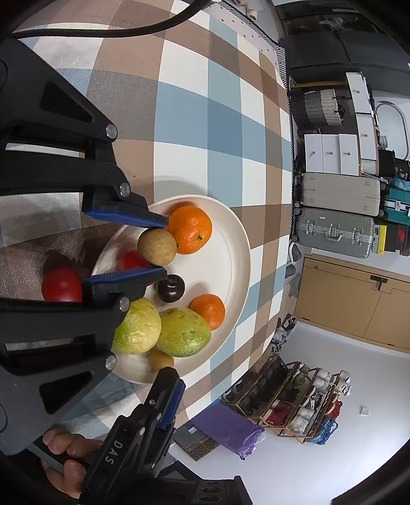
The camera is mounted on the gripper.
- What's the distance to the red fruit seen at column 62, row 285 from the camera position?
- 4.5 inches
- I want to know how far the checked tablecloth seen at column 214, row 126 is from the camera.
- 8.9 inches
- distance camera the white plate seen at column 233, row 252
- 11.1 inches
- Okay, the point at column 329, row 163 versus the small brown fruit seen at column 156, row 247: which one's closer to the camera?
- The small brown fruit seen at column 156, row 247
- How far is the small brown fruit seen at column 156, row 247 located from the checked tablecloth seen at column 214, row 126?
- 7.9 inches
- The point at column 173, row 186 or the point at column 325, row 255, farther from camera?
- The point at column 325, row 255
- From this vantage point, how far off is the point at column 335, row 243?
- 59.5 inches
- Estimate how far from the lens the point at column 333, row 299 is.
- 88.0 inches
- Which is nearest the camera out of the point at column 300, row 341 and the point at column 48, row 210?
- The point at column 48, row 210
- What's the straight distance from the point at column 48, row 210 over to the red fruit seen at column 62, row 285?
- 2.5 inches
